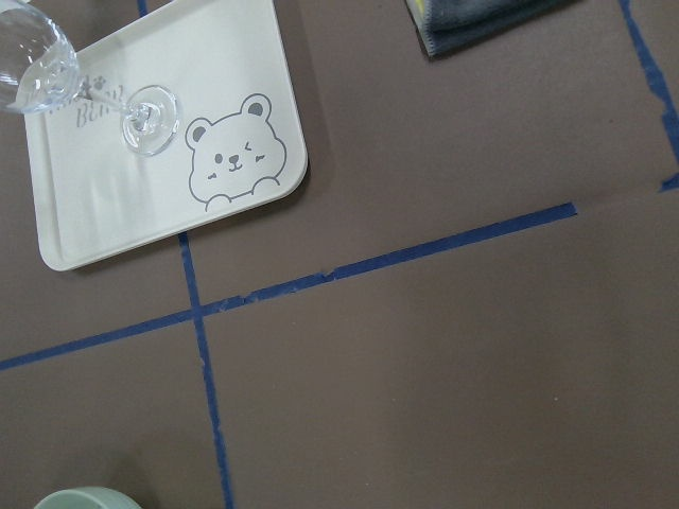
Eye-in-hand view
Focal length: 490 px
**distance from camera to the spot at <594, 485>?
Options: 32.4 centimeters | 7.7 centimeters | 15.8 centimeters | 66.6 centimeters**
32.4 centimeters

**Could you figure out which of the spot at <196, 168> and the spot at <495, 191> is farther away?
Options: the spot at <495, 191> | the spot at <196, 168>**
the spot at <196, 168>

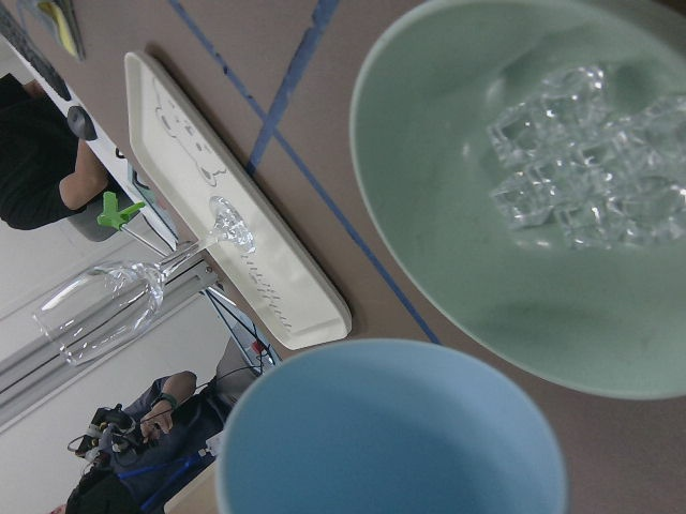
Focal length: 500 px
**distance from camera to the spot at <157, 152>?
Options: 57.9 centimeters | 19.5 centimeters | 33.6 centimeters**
57.9 centimeters

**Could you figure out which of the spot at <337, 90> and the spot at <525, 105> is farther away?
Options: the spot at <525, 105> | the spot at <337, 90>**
the spot at <337, 90>

